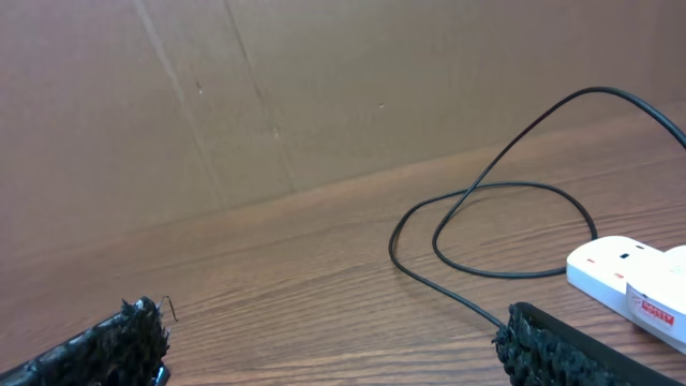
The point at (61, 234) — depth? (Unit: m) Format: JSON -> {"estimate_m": 0.739}
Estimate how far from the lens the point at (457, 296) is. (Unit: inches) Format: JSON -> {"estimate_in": 12.6}
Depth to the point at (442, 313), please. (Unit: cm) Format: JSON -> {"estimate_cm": 31.6}
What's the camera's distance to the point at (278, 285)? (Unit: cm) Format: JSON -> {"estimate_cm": 42.2}
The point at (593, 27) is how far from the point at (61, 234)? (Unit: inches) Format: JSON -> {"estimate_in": 41.6}
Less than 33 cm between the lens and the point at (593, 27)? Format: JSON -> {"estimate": false}
